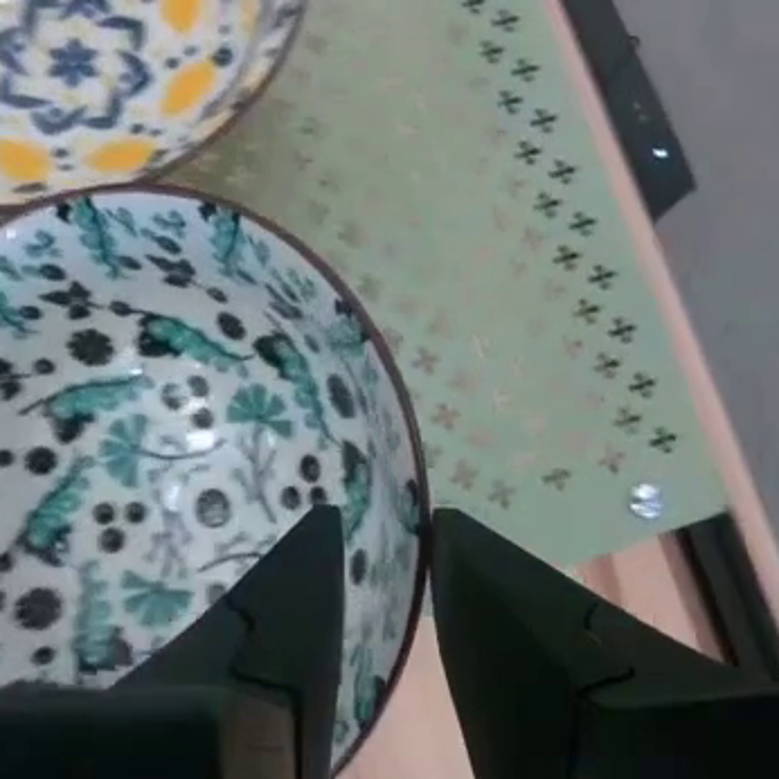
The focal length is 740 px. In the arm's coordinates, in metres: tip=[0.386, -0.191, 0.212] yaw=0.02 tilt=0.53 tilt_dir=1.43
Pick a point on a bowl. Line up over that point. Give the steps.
Bowl: pixel (140, 392)
Spot straight below the gripper: (299, 535)
Offset right in the picture ~ -0.047 m
Offset up in the picture ~ 0.034 m
Picture right, in the arm's axes = (cos(yaw), sin(yaw)) = (cos(0.02), sin(0.02)) = (1.000, 0.020)
Picture up, in the arm's axes = (-sin(yaw), cos(yaw)) = (-0.020, 1.000)
Move = offset right * picture right + offset up * picture up = -0.047 * (1.000, 0.020) + 0.034 * (-0.020, 1.000) = (-0.048, 0.033) m
Target = tip + move = (0.386, -0.191) + (-0.048, 0.033) = (0.338, -0.158) m
Distance to move = sqrt((-0.048)**2 + 0.033**2) = 0.058 m
Lined up before the move (within 0.02 m)? 0.058 >= 0.02, so no
